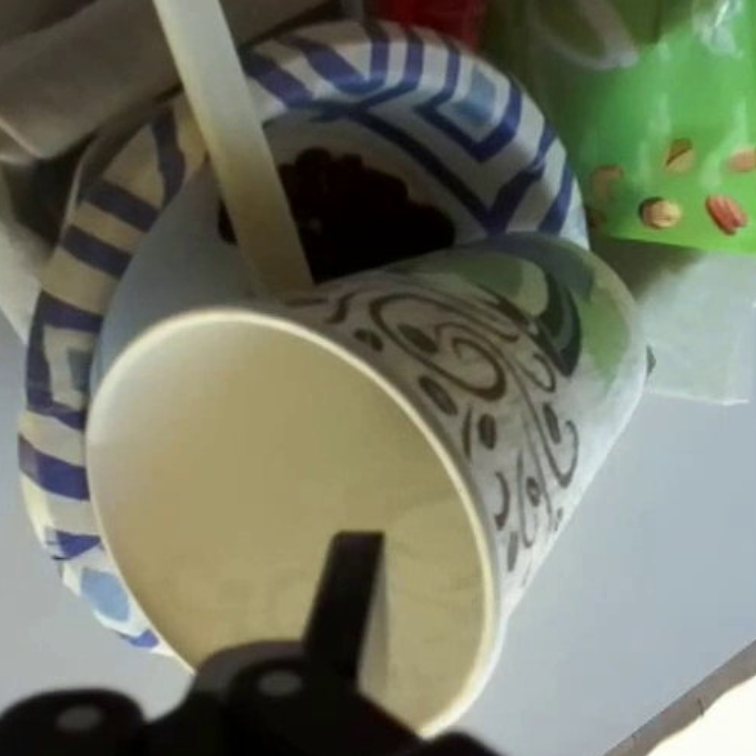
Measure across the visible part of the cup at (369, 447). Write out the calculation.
True size ≈ 7.7 cm
Edge pixels: (152, 327), (549, 546)
Size in the image = √((549 - 152)² + (546 - 327)²) = 453 px
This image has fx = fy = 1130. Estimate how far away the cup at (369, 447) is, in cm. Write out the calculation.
Distance from the camera = focal length · true size / size in the image = 1130 · 7.7 / 453 = 19.2 cm
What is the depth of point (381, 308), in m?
0.19
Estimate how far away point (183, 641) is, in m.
0.22
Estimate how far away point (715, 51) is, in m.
0.26
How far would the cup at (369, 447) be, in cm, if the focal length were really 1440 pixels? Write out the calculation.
Distance from the camera = focal length · true size / size in the image = 1440 · 7.7 / 453 = 24.5 cm
